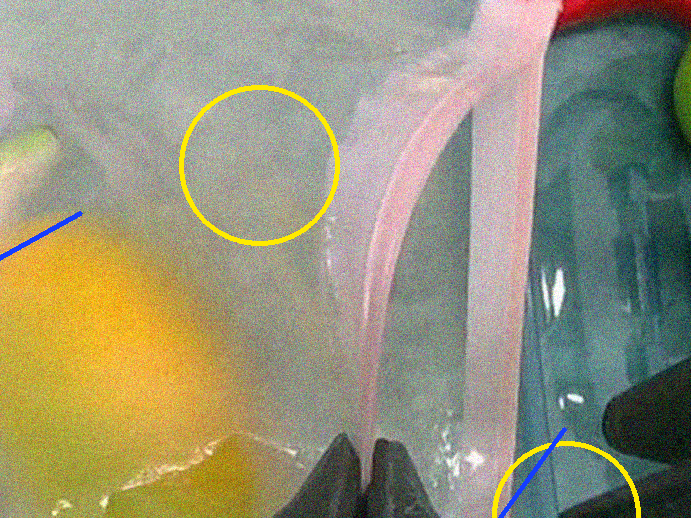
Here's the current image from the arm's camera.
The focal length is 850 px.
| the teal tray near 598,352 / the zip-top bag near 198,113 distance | 206 millimetres |
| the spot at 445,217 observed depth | 361 millimetres |
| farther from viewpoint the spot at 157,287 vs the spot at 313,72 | The spot at 313,72 |
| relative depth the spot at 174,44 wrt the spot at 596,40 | -89 millimetres |
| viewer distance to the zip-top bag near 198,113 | 322 millimetres |
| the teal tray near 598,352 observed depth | 385 millimetres |
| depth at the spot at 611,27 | 416 millimetres |
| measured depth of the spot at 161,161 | 313 millimetres |
